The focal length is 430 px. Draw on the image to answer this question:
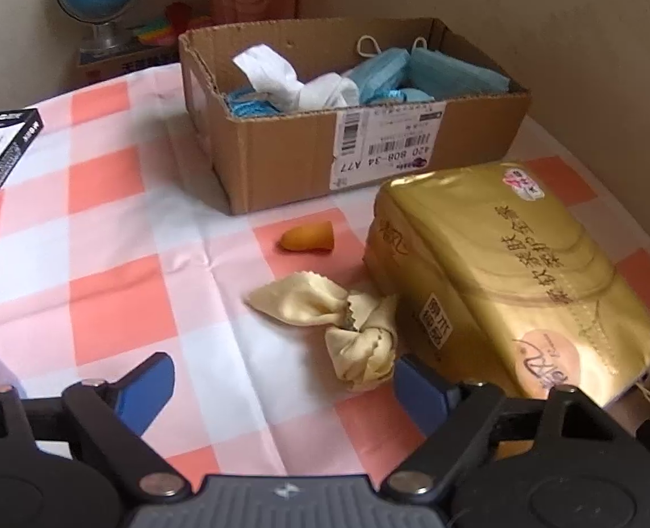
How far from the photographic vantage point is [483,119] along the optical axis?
26.5 cm

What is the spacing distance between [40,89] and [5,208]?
3.246 feet

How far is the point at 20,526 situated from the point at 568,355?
0.540 ft

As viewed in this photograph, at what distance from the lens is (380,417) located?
179 mm

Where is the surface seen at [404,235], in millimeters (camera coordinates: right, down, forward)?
(35, -12, 182)

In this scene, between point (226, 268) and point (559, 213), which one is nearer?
point (559, 213)

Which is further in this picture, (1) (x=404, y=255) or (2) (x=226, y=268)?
(2) (x=226, y=268)

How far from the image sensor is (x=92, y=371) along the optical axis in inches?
6.95

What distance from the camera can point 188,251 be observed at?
0.23 meters

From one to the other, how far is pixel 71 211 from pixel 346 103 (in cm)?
20.5

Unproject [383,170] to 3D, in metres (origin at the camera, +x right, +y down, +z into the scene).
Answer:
(0.038, -0.059, 0.264)

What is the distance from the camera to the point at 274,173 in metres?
0.23

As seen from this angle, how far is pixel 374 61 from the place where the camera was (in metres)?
0.32

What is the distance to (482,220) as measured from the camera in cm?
17.6

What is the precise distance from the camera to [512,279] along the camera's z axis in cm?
15.6

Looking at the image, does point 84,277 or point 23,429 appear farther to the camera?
point 84,277

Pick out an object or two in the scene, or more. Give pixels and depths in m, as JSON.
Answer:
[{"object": "gold tissue pack", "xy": [519, 275], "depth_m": 0.158}, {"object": "cardboard box", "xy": [292, 157], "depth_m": 0.225}, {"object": "crumpled yellow cloth", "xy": [337, 325], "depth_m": 0.190}]

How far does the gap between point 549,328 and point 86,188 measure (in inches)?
11.11
